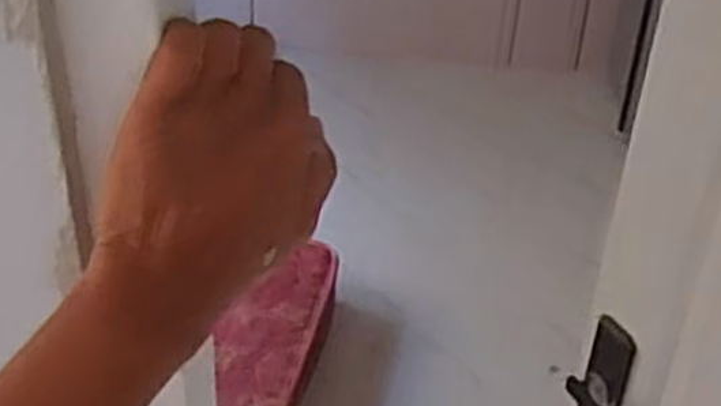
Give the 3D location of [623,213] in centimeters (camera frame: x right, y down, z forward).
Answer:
(31.0, 1.1, 122.1)

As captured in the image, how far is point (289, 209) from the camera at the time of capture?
15.78 inches

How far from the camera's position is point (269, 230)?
1.285 feet

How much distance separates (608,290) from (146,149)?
100.8 centimetres

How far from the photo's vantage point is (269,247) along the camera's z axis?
1.289 feet

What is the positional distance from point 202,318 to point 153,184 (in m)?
0.06

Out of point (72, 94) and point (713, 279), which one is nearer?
point (72, 94)

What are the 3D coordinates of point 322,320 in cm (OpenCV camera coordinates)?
(-10.5, 31.3, 262.5)

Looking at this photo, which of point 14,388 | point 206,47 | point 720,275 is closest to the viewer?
point 14,388

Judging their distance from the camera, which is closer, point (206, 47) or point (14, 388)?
point (14, 388)

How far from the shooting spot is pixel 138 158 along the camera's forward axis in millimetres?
369

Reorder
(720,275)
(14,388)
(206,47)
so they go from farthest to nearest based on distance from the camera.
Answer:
1. (720,275)
2. (206,47)
3. (14,388)

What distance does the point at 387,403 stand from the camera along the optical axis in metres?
2.81

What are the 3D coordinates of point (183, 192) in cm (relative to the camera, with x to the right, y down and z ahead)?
(-6.7, -0.4, 36.8)

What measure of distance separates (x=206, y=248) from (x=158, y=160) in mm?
39

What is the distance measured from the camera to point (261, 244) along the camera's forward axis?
1.276 ft

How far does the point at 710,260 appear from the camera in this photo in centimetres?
111.6

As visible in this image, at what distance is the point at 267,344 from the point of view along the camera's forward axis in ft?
8.13

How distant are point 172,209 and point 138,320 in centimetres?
4.4

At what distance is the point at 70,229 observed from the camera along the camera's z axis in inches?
15.72

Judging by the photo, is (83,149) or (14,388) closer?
(14,388)

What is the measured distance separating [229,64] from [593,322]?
1.02 m

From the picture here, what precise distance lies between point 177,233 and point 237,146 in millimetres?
42
